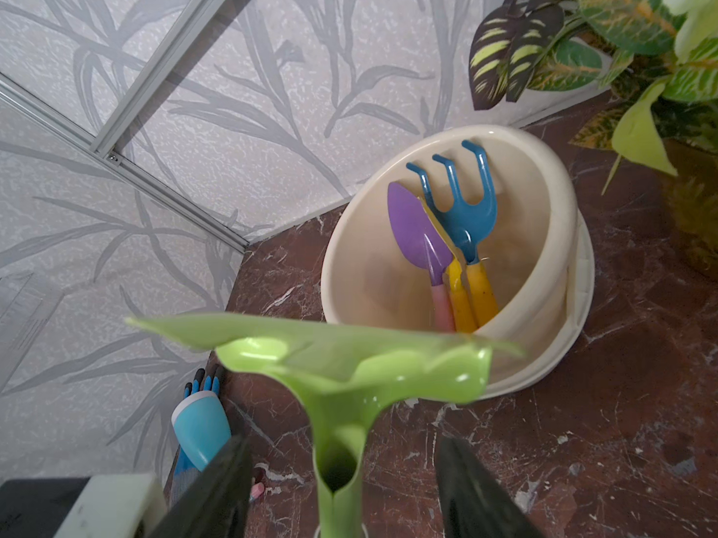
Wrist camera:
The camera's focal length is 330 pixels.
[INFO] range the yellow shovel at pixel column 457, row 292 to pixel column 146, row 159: 29.1 inches
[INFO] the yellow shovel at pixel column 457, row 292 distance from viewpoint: 14.0 inches
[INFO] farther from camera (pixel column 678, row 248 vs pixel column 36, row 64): pixel column 36, row 64
